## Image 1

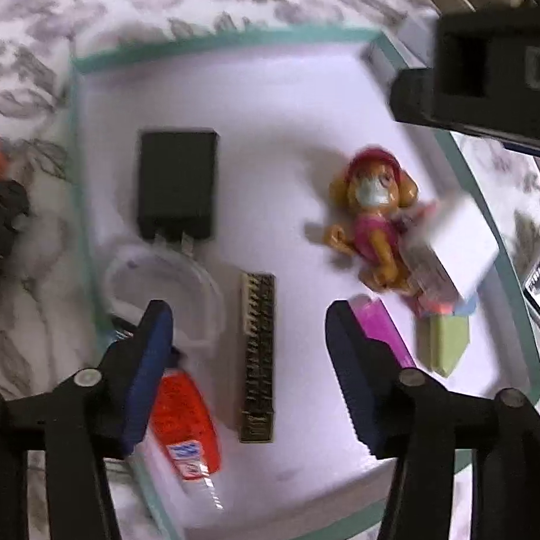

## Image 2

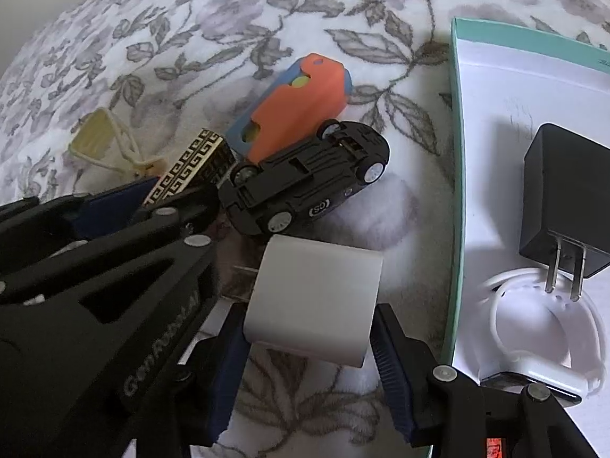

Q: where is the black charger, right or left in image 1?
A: left
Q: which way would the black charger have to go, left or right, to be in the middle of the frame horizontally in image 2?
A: left
